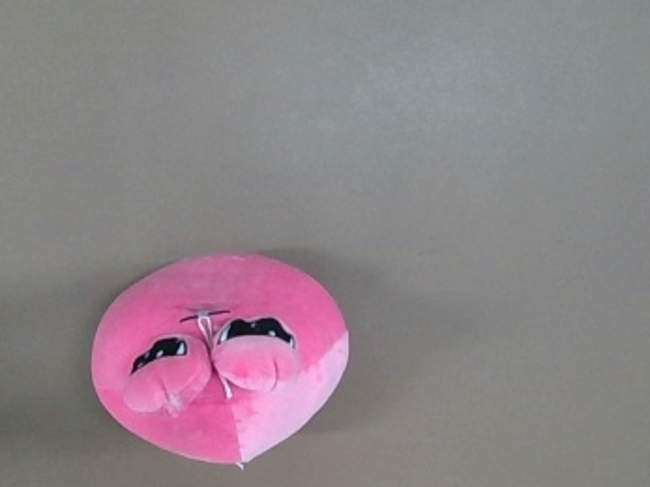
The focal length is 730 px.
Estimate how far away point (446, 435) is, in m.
0.63
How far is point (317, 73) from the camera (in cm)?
57.1
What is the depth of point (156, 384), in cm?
42.4
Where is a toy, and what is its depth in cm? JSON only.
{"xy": [223, 358], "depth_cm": 43.3}
